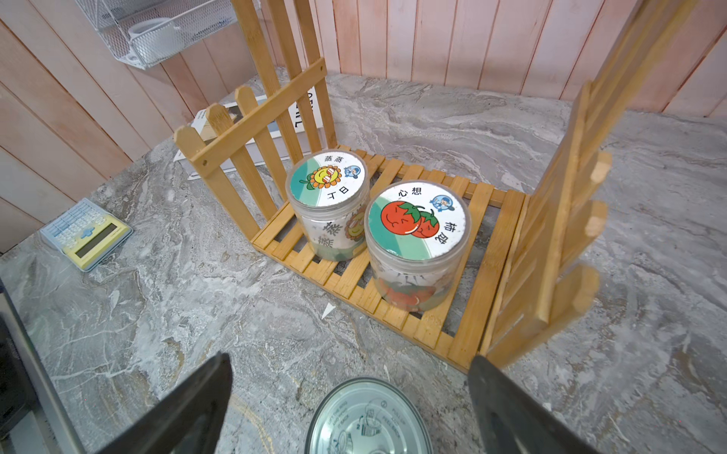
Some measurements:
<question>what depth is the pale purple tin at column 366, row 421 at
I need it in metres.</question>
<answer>It's about 0.157 metres away.</answer>
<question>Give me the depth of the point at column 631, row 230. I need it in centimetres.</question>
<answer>Looks like 28.3 centimetres.</answer>
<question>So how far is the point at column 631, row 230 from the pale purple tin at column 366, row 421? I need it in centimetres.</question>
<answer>Straight line: 34.7 centimetres.</answer>
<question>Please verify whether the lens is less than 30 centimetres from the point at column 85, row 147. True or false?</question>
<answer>false</answer>
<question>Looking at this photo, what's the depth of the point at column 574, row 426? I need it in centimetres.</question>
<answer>Close to 19.9 centimetres.</answer>
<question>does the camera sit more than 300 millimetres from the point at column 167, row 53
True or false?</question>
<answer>true</answer>
